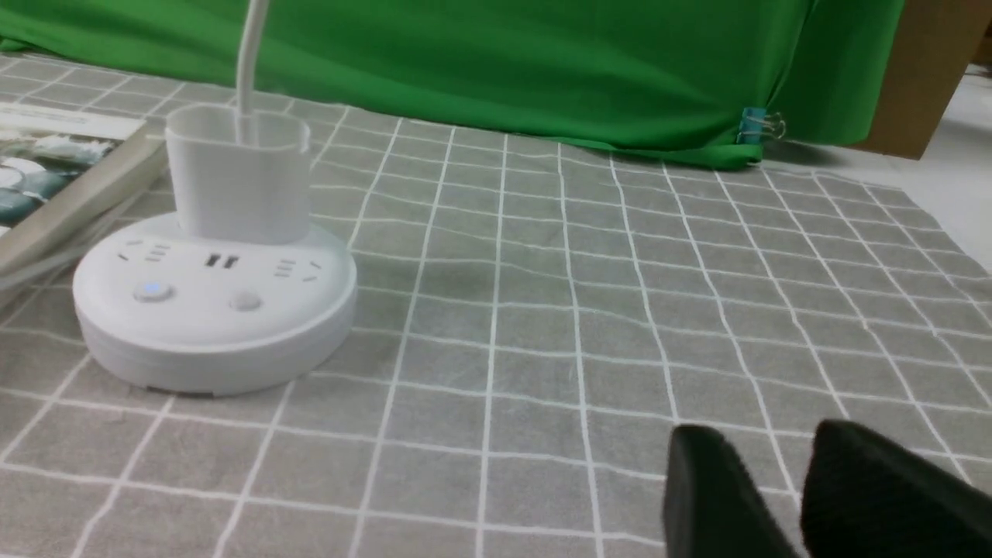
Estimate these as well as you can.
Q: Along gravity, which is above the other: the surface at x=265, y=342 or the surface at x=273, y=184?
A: the surface at x=273, y=184
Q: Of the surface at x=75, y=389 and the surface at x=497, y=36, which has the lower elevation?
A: the surface at x=75, y=389
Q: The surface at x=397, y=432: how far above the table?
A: ~0.000 m
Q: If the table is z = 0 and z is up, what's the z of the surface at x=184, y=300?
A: ~0.029 m
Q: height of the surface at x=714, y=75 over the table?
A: ~0.077 m
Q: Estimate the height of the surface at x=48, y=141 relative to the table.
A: ~0.040 m
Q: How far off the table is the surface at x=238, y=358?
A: ~0.020 m
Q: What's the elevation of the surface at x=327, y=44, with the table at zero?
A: ~0.043 m
